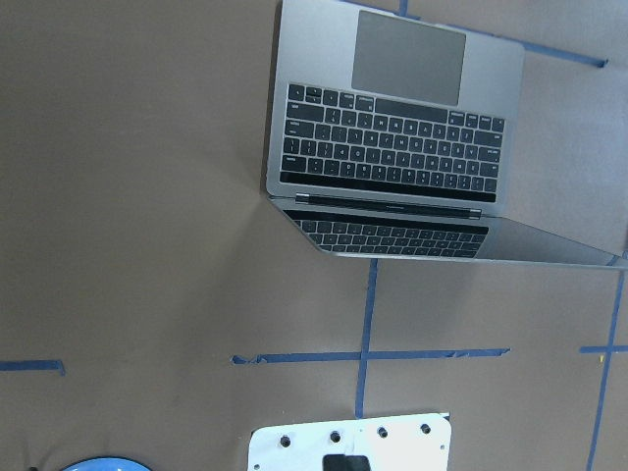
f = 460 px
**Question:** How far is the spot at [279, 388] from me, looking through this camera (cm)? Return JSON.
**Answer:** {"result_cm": 52.3}

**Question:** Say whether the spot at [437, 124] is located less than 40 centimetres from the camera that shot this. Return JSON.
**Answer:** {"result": false}

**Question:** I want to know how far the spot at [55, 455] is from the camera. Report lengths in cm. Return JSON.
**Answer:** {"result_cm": 45.9}

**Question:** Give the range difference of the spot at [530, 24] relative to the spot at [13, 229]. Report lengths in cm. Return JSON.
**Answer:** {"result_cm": 14.0}

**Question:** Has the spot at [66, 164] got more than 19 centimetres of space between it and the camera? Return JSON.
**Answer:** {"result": true}

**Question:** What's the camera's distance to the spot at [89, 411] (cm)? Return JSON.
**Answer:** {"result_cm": 46.4}

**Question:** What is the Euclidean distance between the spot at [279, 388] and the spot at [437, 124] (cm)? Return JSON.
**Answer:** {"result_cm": 35.6}

